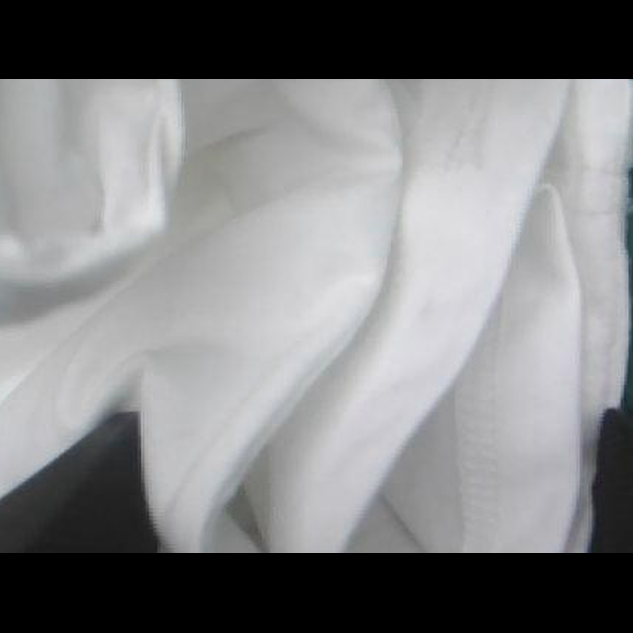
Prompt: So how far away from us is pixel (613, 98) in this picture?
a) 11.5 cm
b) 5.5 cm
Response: a) 11.5 cm

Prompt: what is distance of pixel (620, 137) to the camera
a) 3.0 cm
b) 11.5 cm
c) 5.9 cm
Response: b) 11.5 cm

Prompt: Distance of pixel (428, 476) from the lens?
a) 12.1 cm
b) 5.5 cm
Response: a) 12.1 cm

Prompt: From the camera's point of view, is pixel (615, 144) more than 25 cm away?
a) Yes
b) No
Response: b) No

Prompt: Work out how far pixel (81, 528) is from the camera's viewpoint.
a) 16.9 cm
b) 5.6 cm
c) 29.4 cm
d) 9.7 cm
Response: d) 9.7 cm

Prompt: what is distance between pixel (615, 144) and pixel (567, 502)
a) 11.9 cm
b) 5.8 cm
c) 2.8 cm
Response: b) 5.8 cm

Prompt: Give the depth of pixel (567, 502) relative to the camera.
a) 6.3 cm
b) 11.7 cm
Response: b) 11.7 cm

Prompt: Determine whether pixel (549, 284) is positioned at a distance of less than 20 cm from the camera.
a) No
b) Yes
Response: b) Yes

